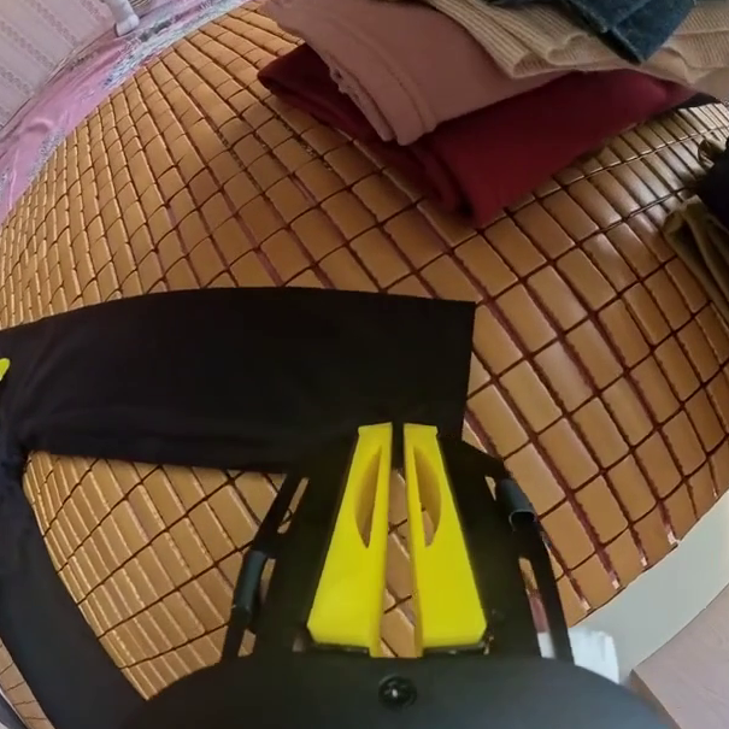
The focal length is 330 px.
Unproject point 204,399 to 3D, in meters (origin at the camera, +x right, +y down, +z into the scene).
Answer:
(-0.106, 0.020, 0.209)

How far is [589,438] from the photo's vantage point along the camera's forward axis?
0.161 m

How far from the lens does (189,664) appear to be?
179 mm

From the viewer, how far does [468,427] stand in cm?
17.7

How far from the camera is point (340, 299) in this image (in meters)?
0.204

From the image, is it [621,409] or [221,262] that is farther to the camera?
[221,262]

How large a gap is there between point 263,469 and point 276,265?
0.132m

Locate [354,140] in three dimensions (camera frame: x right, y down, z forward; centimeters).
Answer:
(-1.0, -17.1, 22.9)

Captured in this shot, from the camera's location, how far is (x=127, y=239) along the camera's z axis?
260 millimetres

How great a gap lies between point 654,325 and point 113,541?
433 mm

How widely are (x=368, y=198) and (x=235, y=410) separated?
0.534 feet

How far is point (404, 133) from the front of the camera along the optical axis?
145 mm

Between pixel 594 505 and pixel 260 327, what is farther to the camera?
pixel 260 327

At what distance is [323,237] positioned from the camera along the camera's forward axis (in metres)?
0.216

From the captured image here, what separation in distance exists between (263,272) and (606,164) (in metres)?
0.262

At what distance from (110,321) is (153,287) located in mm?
49

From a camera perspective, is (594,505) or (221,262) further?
(221,262)

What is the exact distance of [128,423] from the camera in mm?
218

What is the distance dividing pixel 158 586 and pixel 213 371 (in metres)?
0.173

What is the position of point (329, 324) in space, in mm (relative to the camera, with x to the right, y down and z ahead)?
(-21, -24, 202)

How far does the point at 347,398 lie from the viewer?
0.631ft
